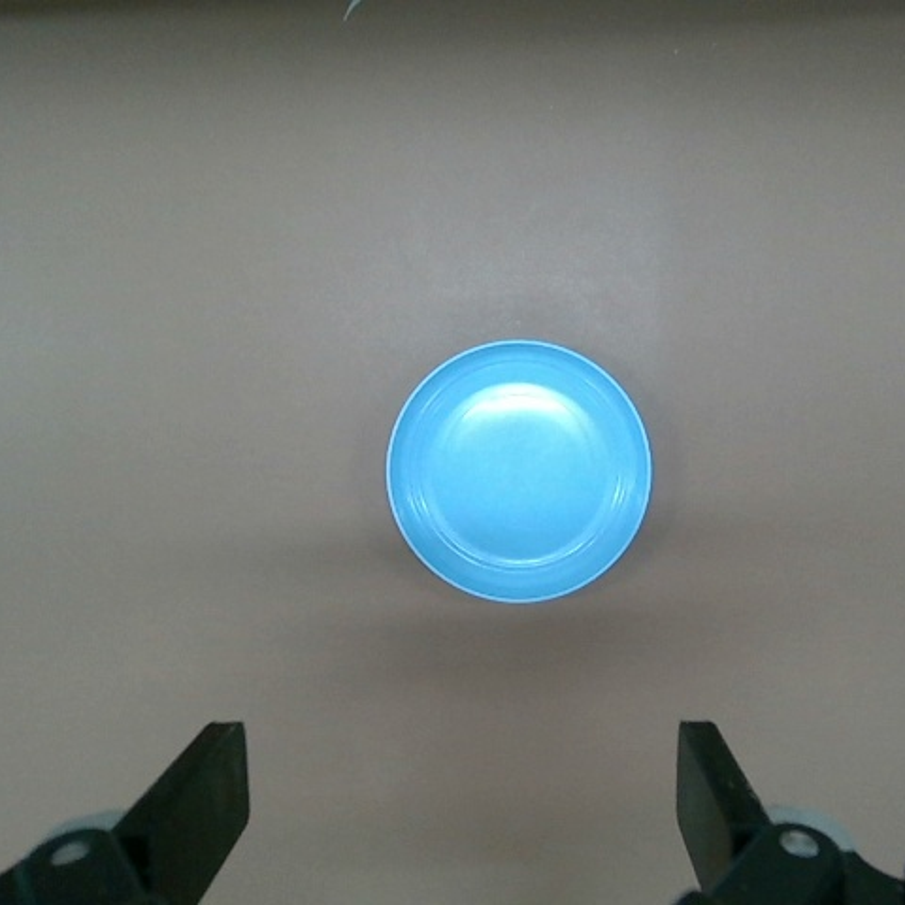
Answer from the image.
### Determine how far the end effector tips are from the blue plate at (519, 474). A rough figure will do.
0.41 meters.

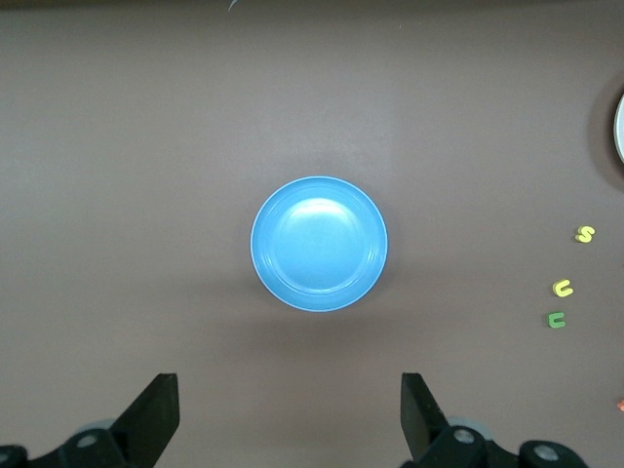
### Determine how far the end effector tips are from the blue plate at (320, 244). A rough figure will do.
0.41 meters.

